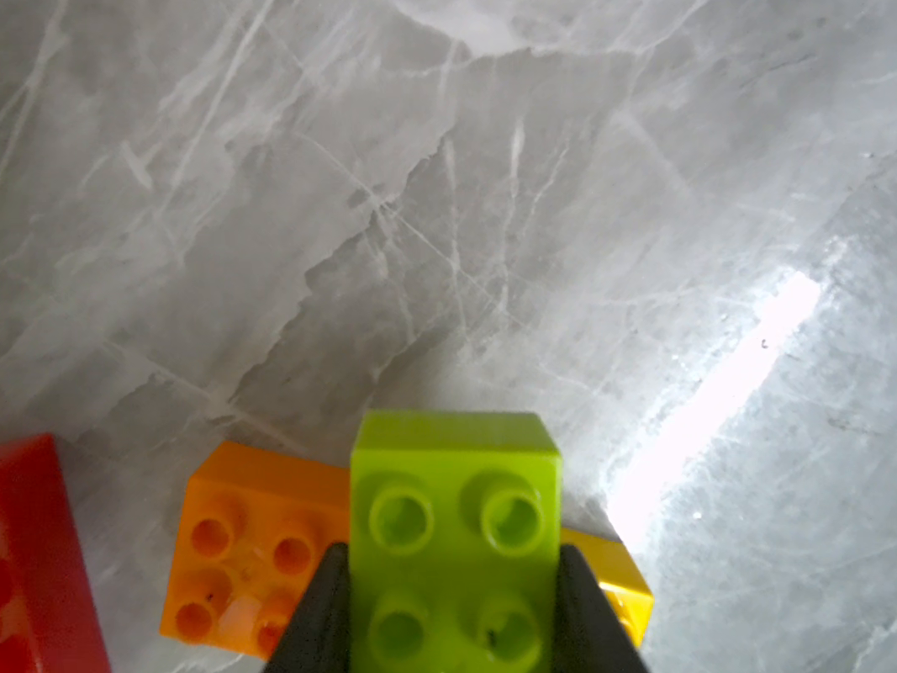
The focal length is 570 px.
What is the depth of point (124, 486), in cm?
13.2
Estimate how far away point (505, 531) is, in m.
0.084
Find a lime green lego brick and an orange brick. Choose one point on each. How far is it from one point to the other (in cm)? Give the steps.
Lime green lego brick: pixel (456, 478), depth: about 8.4 cm
Orange brick: pixel (265, 502), depth: about 11.3 cm
Difference across the image: about 4.1 cm
Depth difference = 11.3 - 8.4 = 2.9 cm
Straight-line distance = sqrt(difference across the image^2 + depth difference^2) = sqrt(4.1^2 + 2.9^2) = 5.0 cm
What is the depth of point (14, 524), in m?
0.116
